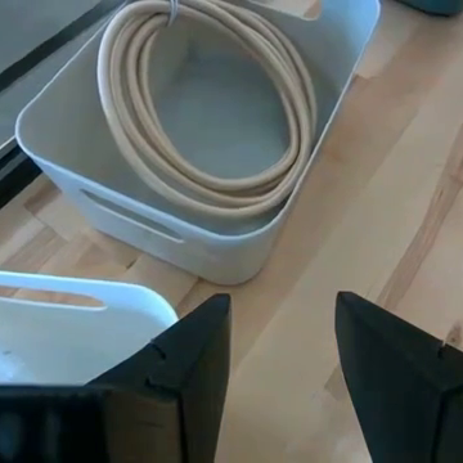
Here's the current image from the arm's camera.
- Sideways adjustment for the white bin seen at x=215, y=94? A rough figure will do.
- left 3 centimetres
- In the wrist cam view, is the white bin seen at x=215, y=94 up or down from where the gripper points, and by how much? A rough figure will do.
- up 5 centimetres
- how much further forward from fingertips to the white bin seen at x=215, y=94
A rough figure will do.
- about 24 centimetres
